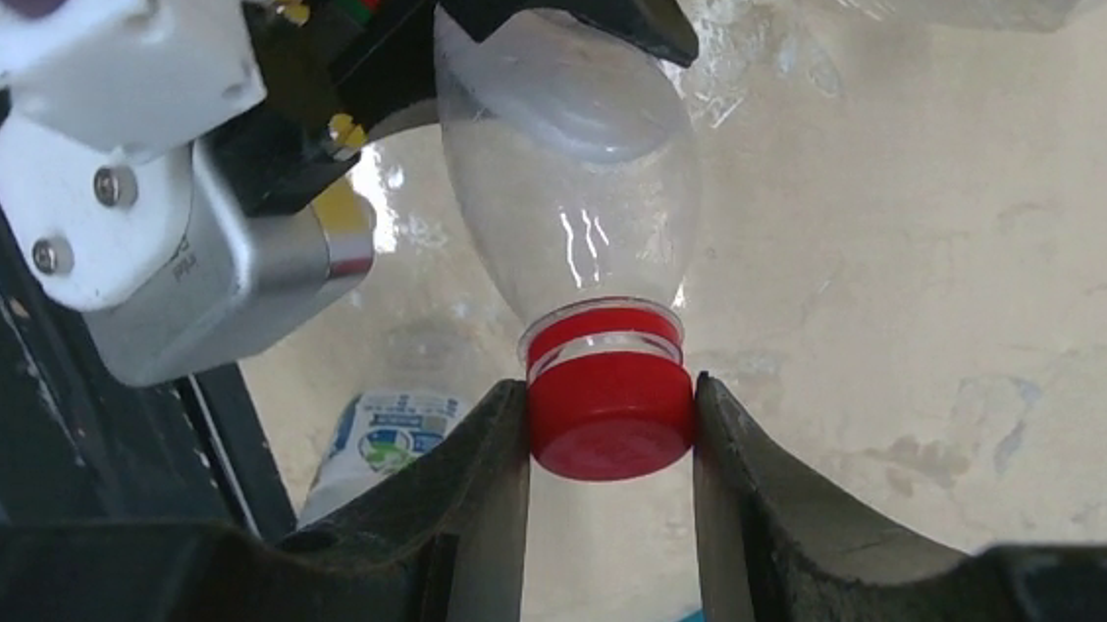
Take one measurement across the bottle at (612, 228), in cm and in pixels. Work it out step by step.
True span ≈ 4.9 cm
Opposite edges: (481, 255), (697, 211)
Span in pixels = √((697 − 481)² + (255 − 211)²) = 220 px
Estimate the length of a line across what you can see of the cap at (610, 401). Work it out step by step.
True span ≈ 3.4 cm
Opposite edges: (608, 300), (613, 479)
Span in pixels = √((613 − 608)² + (479 − 300)²) = 179 px
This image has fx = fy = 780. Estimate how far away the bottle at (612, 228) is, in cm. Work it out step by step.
Distance from the camera = focal length × true span / span in pixels = 780 × 4.9 / 220 = 17.4 cm
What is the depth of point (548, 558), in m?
0.488
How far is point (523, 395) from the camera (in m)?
0.133
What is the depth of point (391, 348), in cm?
42.1
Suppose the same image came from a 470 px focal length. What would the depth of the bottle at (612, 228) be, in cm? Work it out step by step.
Distance from the camera = focal length × true span / span in pixels = 470 × 4.9 / 220 = 10.5 cm
